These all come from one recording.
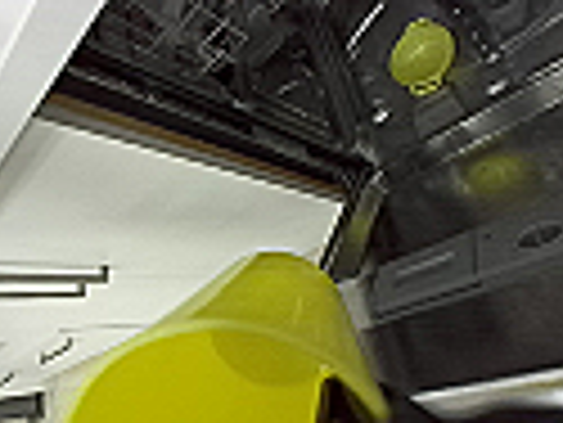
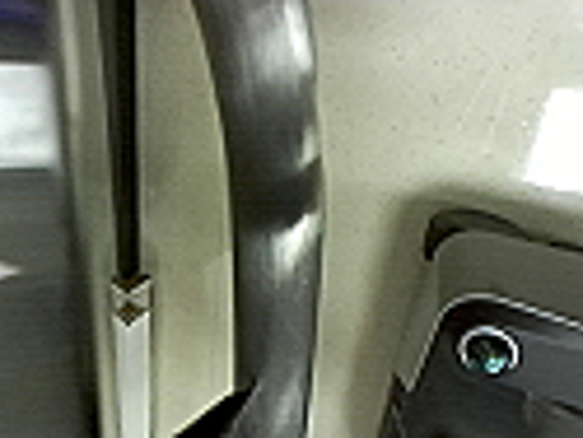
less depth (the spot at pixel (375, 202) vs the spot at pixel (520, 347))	The spot at pixel (520, 347)
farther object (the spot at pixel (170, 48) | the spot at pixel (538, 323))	The spot at pixel (170, 48)
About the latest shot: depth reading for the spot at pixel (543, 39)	20.7 in
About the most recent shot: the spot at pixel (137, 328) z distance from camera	33.7 in
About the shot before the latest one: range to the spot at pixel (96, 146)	19.0 in
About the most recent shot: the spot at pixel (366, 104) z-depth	25.2 in
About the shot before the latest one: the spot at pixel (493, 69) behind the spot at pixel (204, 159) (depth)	6.4 in
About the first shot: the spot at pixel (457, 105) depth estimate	30.3 in
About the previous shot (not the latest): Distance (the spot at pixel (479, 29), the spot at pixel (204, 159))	23.0 in
